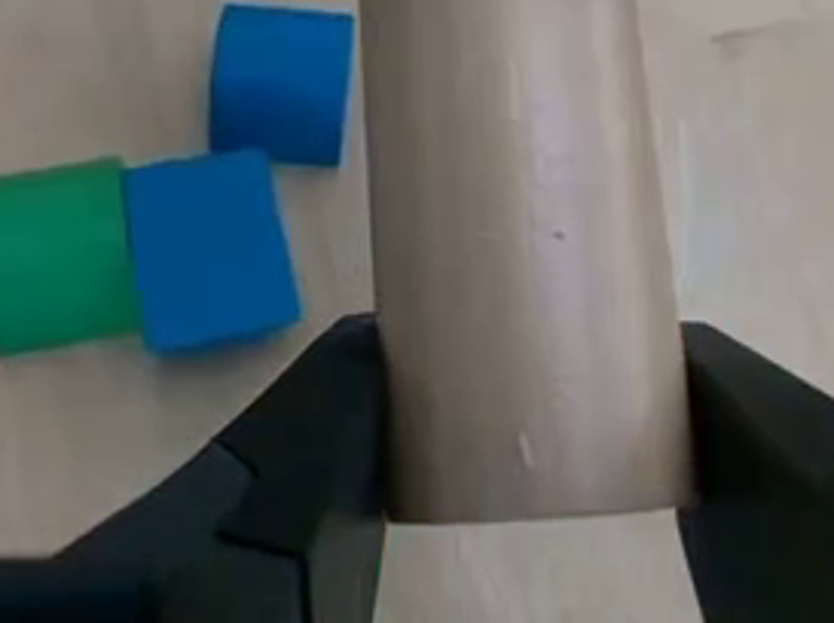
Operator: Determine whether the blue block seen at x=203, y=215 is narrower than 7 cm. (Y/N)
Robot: Y
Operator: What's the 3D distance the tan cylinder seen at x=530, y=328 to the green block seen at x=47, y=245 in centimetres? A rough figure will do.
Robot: About 13 cm
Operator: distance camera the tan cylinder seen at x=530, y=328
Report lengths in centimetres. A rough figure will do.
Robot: About 9 cm
